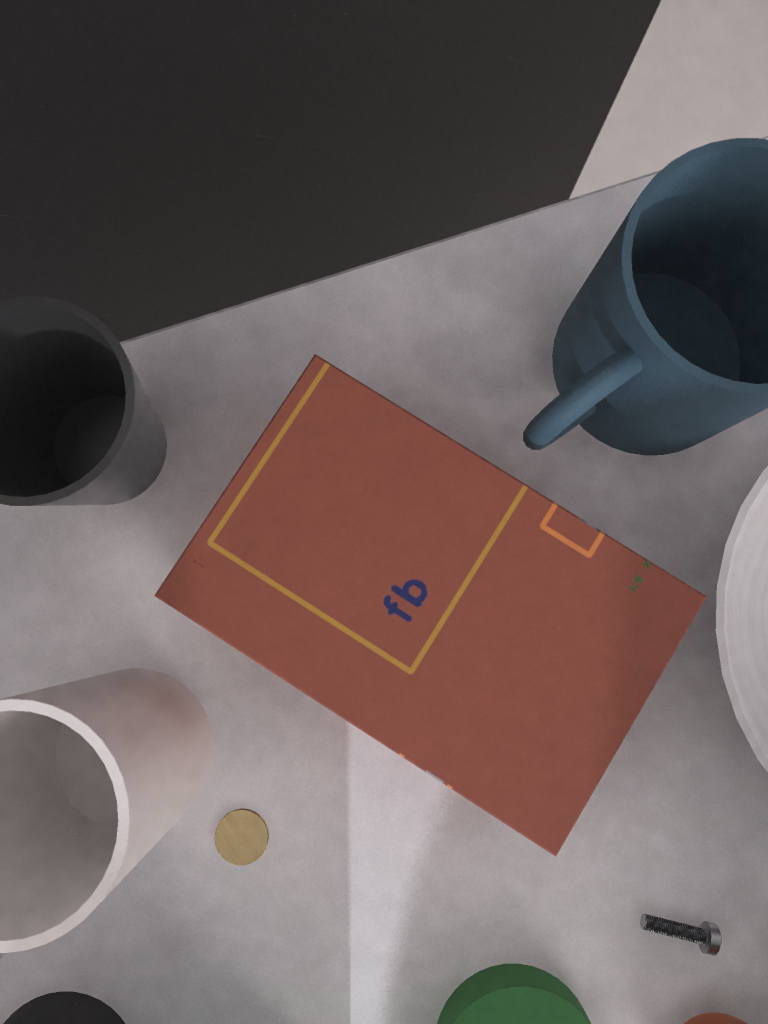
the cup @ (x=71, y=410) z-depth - 13 inches.
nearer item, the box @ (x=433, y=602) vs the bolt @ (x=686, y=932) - The box.
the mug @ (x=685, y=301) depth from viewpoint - 13 inches.
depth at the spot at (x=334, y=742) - 13 inches.
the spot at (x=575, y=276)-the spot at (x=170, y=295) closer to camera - The spot at (x=575, y=276).
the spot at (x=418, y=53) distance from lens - 21 inches.
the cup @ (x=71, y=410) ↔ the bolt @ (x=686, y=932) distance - 13 inches.
